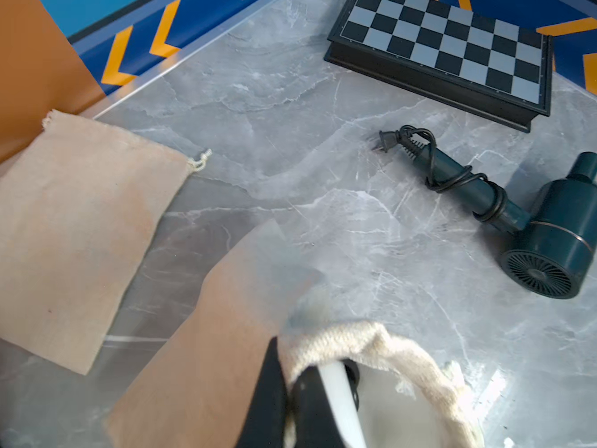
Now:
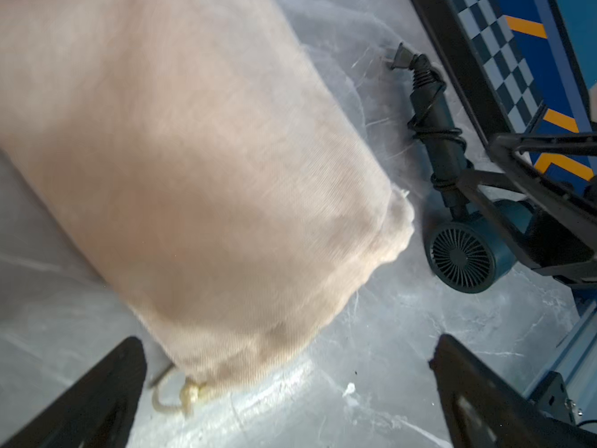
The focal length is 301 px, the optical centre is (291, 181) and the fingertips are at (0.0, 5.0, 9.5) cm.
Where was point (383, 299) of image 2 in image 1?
[493, 347]
